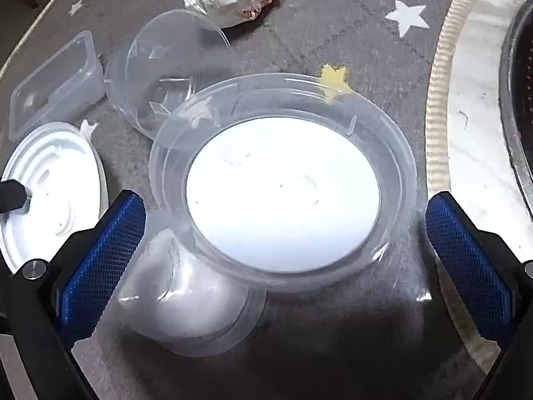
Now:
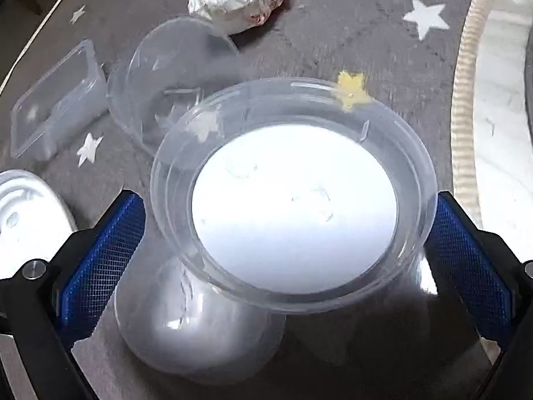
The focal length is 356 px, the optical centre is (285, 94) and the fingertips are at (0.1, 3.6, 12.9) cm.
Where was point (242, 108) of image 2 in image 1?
[234, 100]
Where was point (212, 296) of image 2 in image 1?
[200, 266]
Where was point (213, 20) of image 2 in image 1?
[207, 14]
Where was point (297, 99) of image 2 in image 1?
[287, 94]
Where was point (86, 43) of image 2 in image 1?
[85, 33]
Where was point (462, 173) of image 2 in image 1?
[435, 160]
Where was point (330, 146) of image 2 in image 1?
[318, 138]
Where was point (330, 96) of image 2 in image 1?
[318, 91]
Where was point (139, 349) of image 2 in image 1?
[127, 318]
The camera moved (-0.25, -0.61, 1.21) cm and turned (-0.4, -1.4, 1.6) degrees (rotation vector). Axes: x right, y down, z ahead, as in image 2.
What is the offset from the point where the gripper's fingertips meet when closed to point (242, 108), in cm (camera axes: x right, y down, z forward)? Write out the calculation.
In image 1: (234, 100)
Lens distortion: small
Corrected for the turn = (234, 100) rotated by (0.4, 1.4, -1.6) degrees = (243, 99)
Disparity in y = 99 - 108 = -9 px, too small to triangulate
Estimated depth ~ 14.5 cm
Right of the camera = (x - centre x) * depth / focal length = (242 - 285) * 14.5 / 356 = -1.8 cm
Down from the camera = (y - centre y) * depth / focal length = (108 - 94) * 14.5 / 356 = 0.6 cm
Offset = (right, down, depth) - fingertips = (-1.8, 0.6, 14.5) - (0.1, 3.6, 12.9) = (-1.9, -3.0, 1.6) cm
Is that point where the fingertips would close? no
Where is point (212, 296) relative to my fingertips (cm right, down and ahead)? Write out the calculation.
In image 1: (200, 266)
Lens distortion: too large to triangulate
Estimated depth ~ 12.4 cm
Right of the camera ~ -2.9 cm
Down from the camera ~ 8.1 cm
Offset = (right, down, depth) - fingertips = (-2.9, 8.1, 12.4) - (0.1, 3.6, 12.9) = (-3.0, 4.5, -0.5) cm
Is that point where the fingertips would close? no
